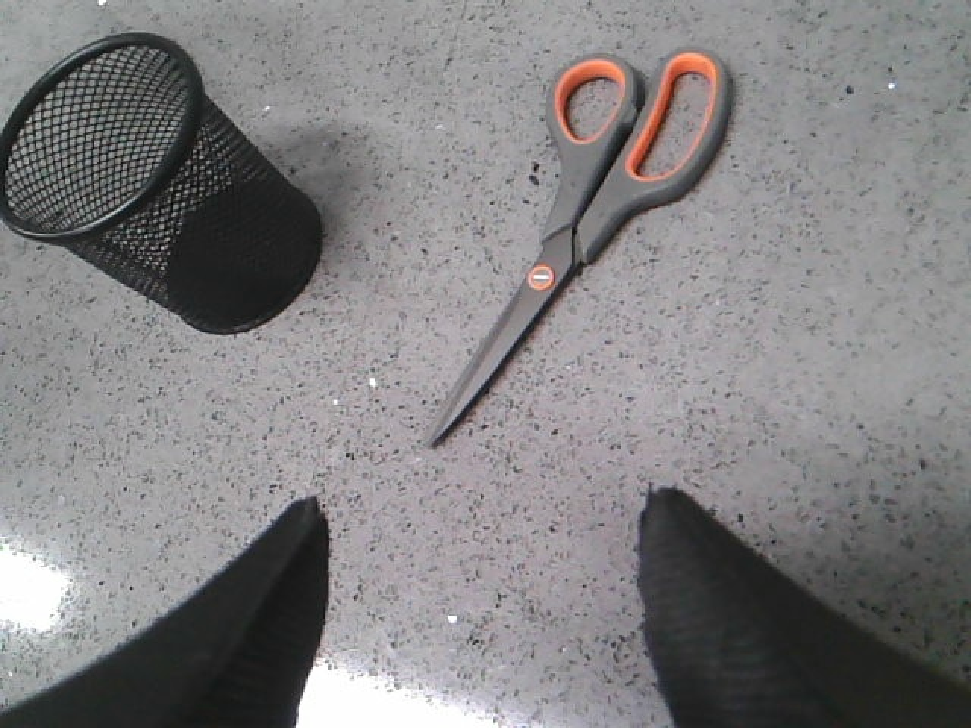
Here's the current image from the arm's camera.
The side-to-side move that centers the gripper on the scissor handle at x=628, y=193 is 0.057 m to the right.
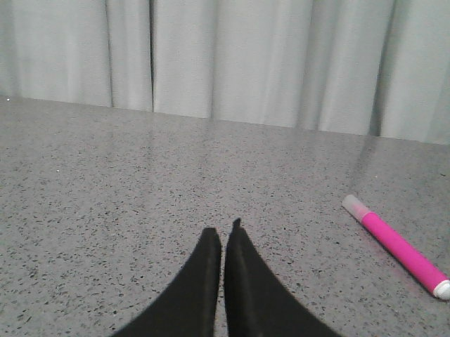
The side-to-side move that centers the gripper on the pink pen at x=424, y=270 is 0.149 m to the right.
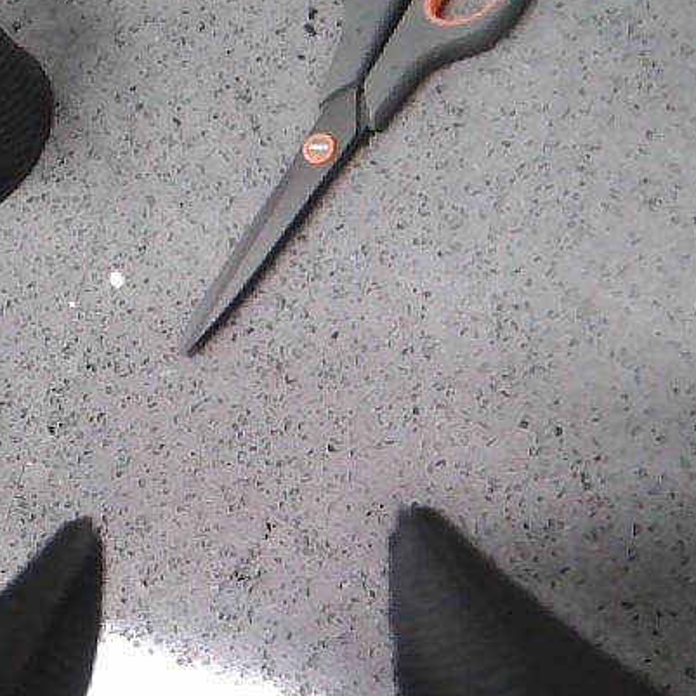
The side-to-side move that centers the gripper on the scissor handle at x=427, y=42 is 0.058 m to the right.
